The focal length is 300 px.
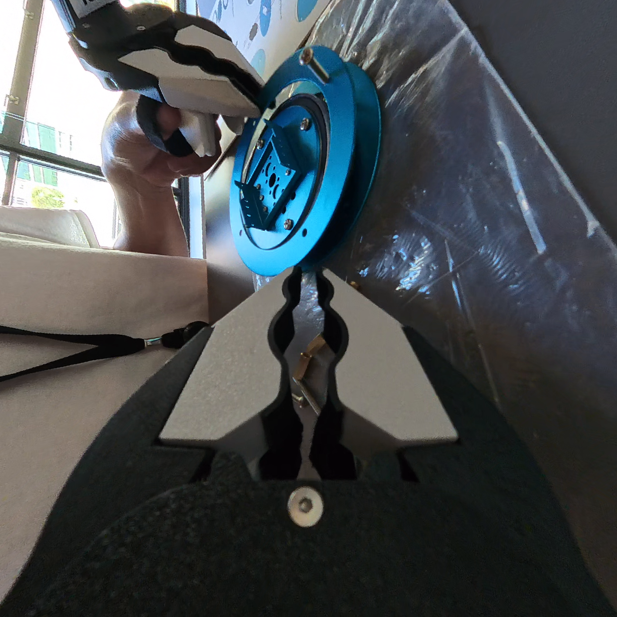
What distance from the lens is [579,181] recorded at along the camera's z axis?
0.080m

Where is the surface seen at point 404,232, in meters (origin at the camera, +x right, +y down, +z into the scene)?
(0.040, -0.032, 0.123)

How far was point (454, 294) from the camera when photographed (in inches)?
4.13

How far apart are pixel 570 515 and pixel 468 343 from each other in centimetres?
4.9

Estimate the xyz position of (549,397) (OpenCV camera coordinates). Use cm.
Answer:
(6.7, 2.5, 8.3)

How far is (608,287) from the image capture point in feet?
0.242

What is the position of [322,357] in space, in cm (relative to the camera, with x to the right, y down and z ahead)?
(0.8, 2.6, 16.0)

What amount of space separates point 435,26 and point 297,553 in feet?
0.566

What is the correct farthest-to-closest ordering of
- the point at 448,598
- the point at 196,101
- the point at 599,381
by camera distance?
the point at 196,101, the point at 599,381, the point at 448,598

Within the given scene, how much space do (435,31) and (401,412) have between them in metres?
0.145

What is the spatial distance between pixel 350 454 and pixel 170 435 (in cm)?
9.8

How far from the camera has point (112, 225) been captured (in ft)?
5.986

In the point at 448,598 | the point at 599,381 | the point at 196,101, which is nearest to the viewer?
the point at 448,598

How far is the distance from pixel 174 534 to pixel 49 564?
20mm

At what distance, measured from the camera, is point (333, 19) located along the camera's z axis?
16.7 centimetres

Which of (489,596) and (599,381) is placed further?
(599,381)

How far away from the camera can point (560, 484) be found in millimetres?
80

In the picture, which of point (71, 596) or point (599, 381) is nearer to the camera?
point (71, 596)

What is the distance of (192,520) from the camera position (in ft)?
0.161

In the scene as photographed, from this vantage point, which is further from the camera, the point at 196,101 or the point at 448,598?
the point at 196,101

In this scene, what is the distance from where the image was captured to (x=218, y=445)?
0.064 metres

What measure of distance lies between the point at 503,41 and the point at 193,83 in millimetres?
164

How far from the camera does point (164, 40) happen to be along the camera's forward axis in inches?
8.34
